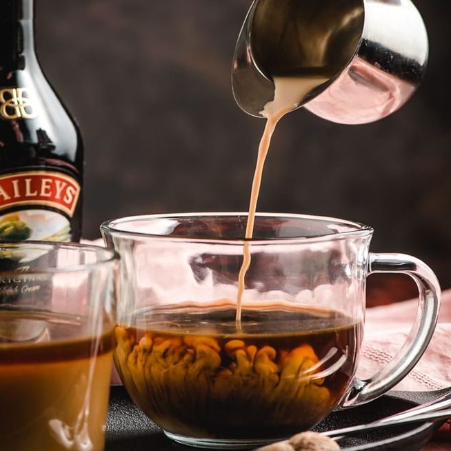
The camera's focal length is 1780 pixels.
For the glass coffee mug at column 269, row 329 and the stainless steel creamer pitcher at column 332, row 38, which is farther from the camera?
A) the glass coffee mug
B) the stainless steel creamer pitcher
B)
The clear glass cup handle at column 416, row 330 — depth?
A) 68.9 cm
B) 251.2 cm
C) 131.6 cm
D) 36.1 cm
A)
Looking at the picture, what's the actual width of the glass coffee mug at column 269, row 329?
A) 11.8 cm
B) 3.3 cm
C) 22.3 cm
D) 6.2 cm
A)
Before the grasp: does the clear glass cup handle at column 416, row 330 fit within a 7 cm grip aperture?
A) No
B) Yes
B)
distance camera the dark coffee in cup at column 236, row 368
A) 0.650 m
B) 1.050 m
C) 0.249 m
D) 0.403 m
A)
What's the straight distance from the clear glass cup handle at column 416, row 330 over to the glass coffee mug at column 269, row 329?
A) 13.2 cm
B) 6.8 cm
B)
